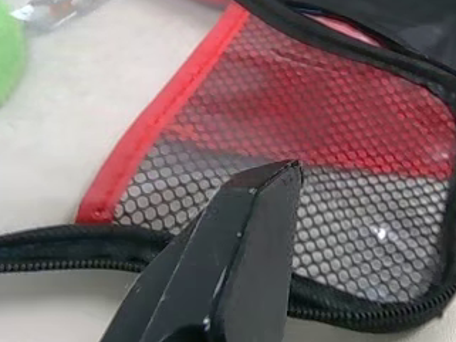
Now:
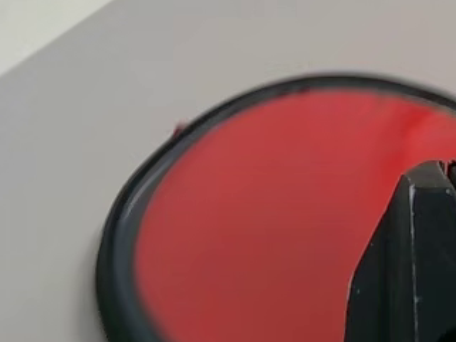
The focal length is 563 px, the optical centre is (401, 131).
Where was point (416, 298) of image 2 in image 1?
on the gripper
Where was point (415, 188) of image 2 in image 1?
on the gripper
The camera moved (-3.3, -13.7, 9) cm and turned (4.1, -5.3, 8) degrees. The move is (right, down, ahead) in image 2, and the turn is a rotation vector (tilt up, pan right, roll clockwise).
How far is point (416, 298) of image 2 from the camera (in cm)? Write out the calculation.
Same point in image 1: it moves with the camera, so can't triangulate
Estimated depth: about 6.1 cm
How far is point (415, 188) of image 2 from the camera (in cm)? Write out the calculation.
Same point in image 1: it moves with the camera, so can't triangulate
Estimated depth: about 7.8 cm
